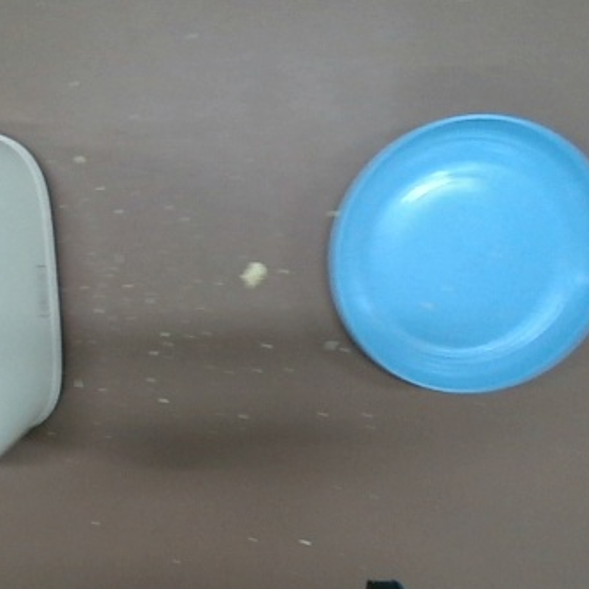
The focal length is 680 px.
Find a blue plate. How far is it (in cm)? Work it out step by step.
Position in the image: (475, 241)
Endpoints: (473, 116), (473, 391)
Apparent size = 391 - 116 = 275 px
True size ~ 19.9 cm
Depth = focal length * true size / apparent size = 680 * 19.9 / 275 = 49.2 cm
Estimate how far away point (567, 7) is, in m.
0.472
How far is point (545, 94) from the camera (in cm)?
48.4
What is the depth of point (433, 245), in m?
0.502
